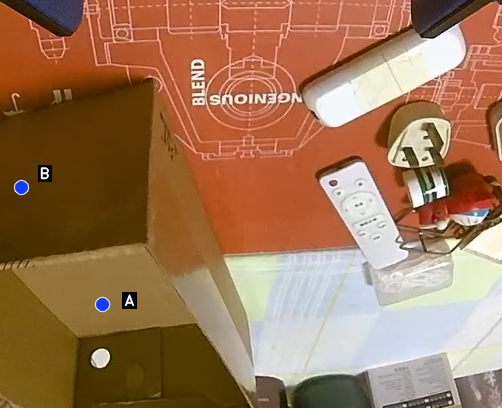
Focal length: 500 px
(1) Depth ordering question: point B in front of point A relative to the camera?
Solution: Yes.
